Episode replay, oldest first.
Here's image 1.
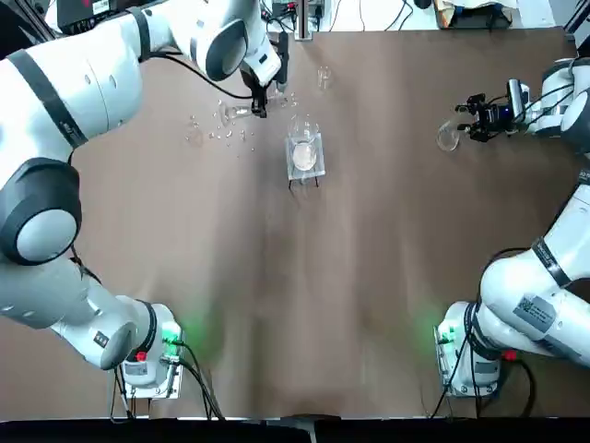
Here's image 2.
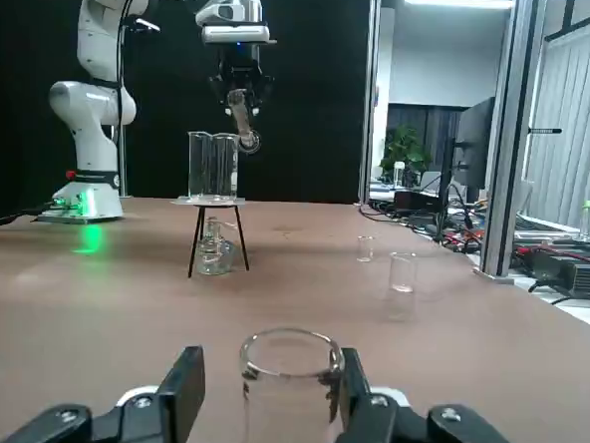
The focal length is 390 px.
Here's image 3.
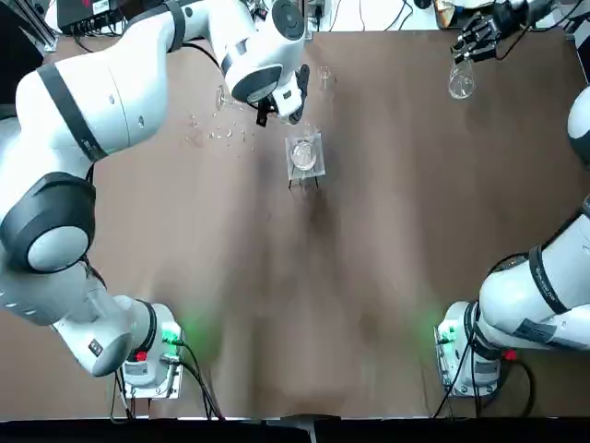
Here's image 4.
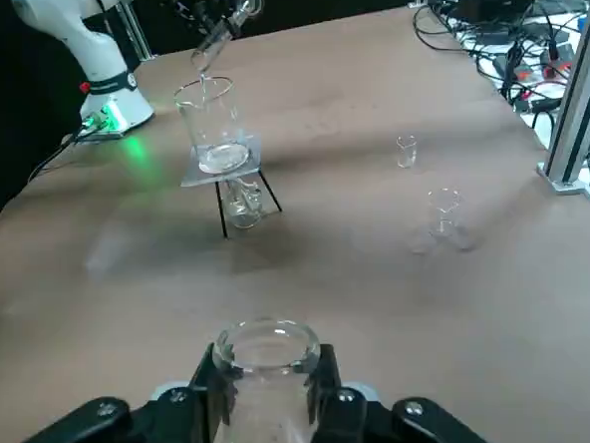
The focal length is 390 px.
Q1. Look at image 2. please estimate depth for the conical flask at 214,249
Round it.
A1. Depth: 69 cm.

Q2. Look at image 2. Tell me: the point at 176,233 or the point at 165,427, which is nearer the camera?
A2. Closer: the point at 165,427

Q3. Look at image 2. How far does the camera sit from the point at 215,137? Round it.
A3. 66 cm, roughly.

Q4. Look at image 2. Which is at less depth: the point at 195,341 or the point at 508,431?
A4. Should be the point at 508,431.

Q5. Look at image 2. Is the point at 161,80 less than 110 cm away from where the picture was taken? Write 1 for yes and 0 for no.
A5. 0

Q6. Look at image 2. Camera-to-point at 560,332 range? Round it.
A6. Roughly 50 cm from the viewpoint.

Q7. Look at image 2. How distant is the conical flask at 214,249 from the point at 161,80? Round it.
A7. Just about 135 cm.

